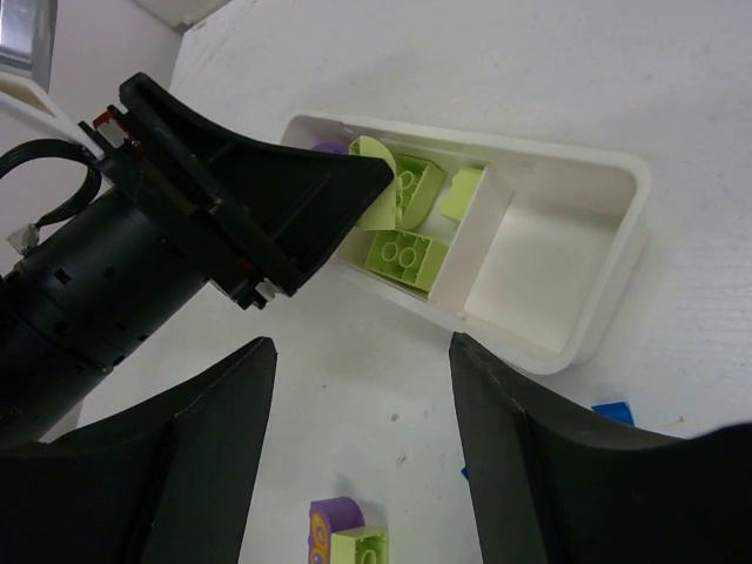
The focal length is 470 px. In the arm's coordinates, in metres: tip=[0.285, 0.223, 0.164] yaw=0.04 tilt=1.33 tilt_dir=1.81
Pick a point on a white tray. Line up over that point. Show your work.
White tray: pixel (546, 243)
Where the gripper would land: (535, 396)
Error right in the picture ≈ 0.021 m
Error up in the picture ≈ 0.081 m
Picture right, in the arm's axes = (cos(yaw), sin(yaw)) = (cos(0.04), sin(0.04)) = (0.999, 0.040)
Picture up, in the arm's axes = (-sin(yaw), cos(yaw)) = (-0.040, 0.999)
Move = error right × picture right + error up × picture up = 0.021 × (0.999, 0.040) + 0.081 × (-0.040, 0.999) = (0.018, 0.082) m
New position = tip + move = (0.285, 0.223) + (0.018, 0.082) = (0.303, 0.305) m
Length of the move = √(0.018² + 0.082²) = 0.084 m
Lined up to begin with (within 0.02 m)? 0.084 ≥ 0.02, so no
